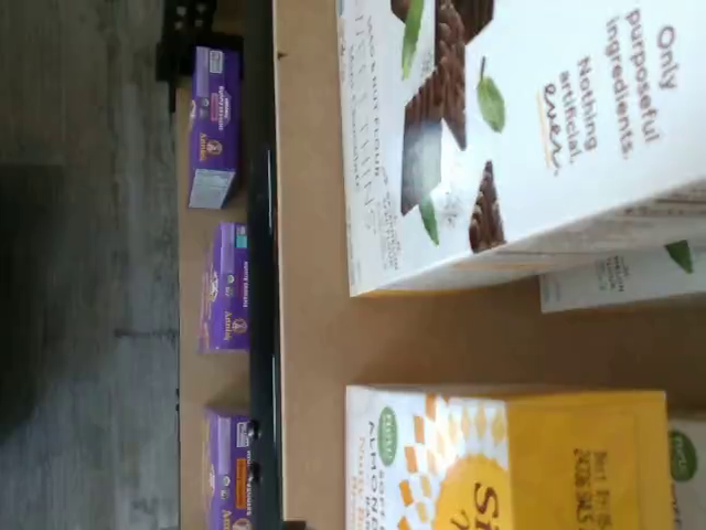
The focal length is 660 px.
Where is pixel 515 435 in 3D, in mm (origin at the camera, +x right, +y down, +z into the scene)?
(35, 36, 152)

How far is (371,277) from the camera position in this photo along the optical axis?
25.8cm

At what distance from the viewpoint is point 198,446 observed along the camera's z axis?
2.898 feet

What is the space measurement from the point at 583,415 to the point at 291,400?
0.14 metres

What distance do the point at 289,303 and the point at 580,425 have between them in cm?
14.7

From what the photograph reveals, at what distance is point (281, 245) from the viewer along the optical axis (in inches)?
10.95

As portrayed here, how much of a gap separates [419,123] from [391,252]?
0.05m

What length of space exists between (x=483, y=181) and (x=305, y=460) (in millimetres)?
150

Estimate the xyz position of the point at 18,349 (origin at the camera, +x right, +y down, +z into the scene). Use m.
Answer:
(-0.460, 0.096, 0.895)

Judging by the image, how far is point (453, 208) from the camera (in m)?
0.19

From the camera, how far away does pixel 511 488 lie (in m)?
0.15

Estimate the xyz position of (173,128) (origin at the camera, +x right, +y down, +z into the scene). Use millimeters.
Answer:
(-283, -223, 1004)

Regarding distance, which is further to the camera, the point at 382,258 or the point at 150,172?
the point at 150,172

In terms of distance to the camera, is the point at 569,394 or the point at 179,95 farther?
the point at 179,95

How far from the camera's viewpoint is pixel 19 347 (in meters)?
0.90

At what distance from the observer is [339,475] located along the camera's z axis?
27.3 cm

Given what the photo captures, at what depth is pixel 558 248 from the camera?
172mm

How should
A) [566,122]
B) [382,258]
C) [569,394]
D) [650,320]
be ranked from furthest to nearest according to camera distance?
[650,320]
[382,258]
[569,394]
[566,122]

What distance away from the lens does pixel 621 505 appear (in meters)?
0.16

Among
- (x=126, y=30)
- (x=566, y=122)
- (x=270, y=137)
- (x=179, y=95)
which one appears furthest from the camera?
(x=126, y=30)

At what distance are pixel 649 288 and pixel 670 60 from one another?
153 millimetres

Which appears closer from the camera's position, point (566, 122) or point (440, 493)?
point (566, 122)

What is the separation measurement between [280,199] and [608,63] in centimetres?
17.6
